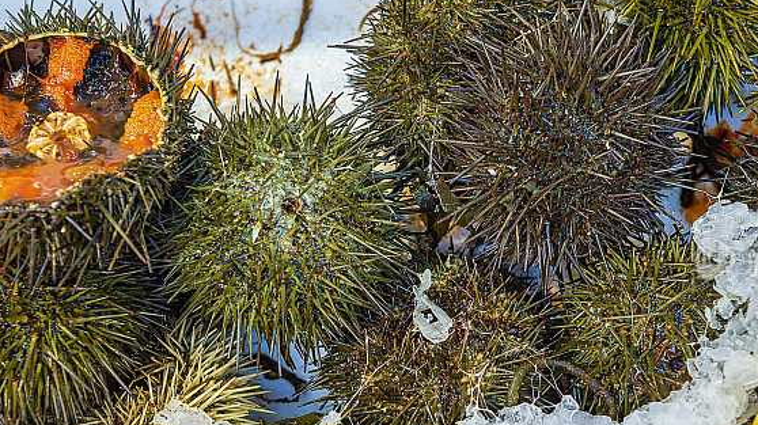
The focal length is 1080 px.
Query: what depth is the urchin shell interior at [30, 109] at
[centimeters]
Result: Looks like 34.9 centimeters.
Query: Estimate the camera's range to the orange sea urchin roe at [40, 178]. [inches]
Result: The orange sea urchin roe at [40, 178] sits about 13.5 inches away.
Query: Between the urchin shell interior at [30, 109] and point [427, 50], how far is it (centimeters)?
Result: Looks like 13.1 centimeters.
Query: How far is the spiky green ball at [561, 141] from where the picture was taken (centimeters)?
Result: Estimated at 30.9 centimeters.
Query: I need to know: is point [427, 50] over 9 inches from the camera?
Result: Yes.
